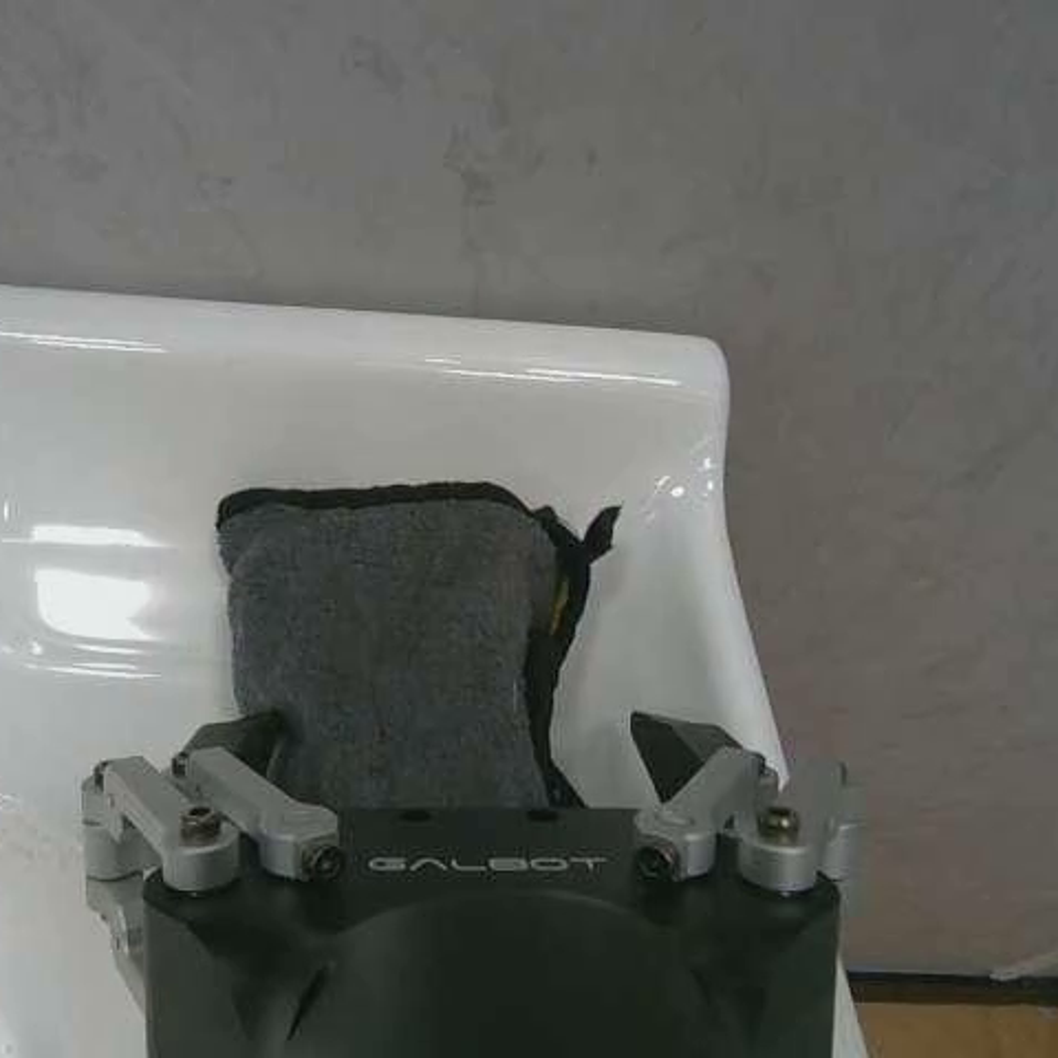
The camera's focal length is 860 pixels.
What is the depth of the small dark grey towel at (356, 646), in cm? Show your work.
Physical span ≈ 8.5 cm
Endpoints: (231, 648), (568, 644)
Apparent span = √((568 − 231)² + (648 − 644)²) = 337 px
Depth = focal length × physical span / apparent span = 860 × 8.5 / 337 = 21.7 cm
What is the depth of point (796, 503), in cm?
32.4
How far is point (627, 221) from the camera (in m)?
0.233
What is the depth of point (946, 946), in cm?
81.2
